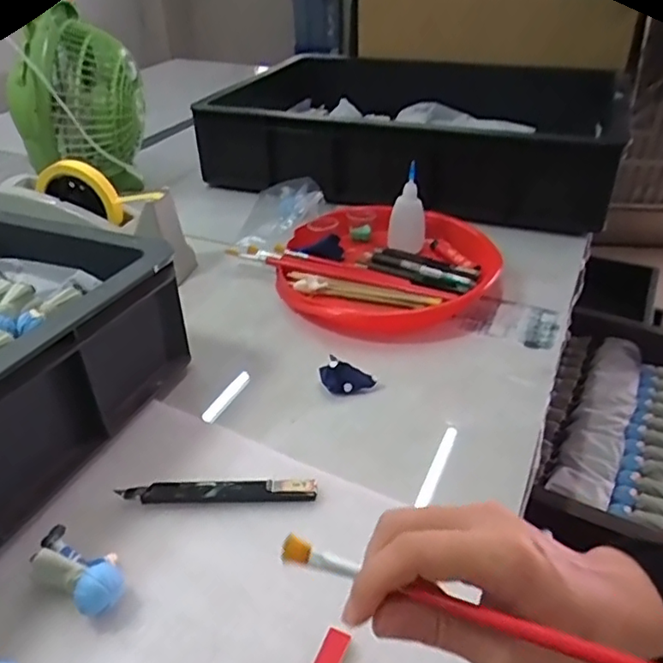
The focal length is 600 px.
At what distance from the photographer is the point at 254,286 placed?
0.681m

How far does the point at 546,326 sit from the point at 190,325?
1.165 feet

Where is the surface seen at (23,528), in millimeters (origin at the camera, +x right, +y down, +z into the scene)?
(-212, 136, 410)

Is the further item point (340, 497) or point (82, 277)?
point (82, 277)

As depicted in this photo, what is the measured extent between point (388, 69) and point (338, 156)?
1.219ft

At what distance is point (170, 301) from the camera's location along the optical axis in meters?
0.519

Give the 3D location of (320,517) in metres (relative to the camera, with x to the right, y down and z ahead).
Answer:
(-0.007, 0.127, 0.405)

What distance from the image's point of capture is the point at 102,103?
0.803m

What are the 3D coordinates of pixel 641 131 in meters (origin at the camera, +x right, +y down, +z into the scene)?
(1.254, -0.810, 2.411)

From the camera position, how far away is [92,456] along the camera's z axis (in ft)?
1.486

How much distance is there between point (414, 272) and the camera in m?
0.661

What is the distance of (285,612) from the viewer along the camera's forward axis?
0.346 metres

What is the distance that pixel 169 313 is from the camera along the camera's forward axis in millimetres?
523

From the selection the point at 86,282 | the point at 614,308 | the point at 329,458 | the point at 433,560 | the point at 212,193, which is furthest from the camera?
the point at 614,308

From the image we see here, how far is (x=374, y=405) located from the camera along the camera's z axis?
1.659ft

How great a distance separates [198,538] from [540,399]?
30.0cm

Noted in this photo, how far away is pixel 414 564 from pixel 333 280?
17.50 inches

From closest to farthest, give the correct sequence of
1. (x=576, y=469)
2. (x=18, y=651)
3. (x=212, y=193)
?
1. (x=18, y=651)
2. (x=576, y=469)
3. (x=212, y=193)

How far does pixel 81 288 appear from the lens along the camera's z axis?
20.66 inches

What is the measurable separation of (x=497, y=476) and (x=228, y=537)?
20.1 cm

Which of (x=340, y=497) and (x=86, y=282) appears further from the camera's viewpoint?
(x=86, y=282)

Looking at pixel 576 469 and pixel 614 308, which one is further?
pixel 614 308

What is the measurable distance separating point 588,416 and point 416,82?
66.7cm
